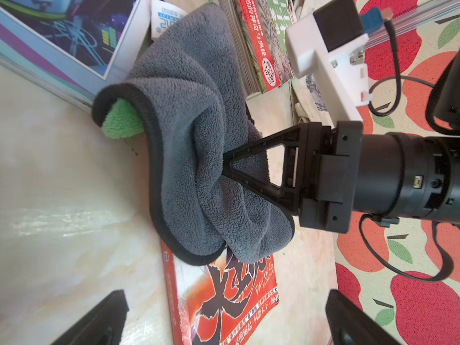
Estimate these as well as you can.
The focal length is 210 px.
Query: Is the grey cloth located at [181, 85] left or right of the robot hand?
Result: Left.
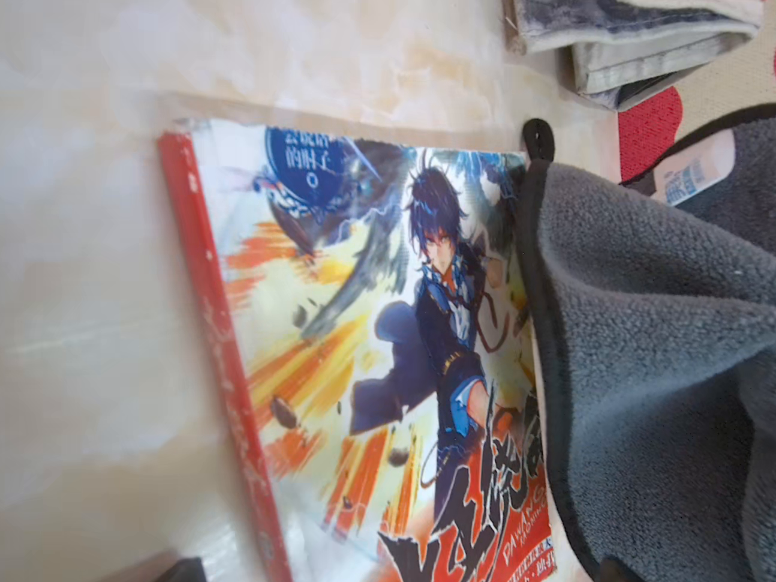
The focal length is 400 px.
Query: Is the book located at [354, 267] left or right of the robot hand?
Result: Left.
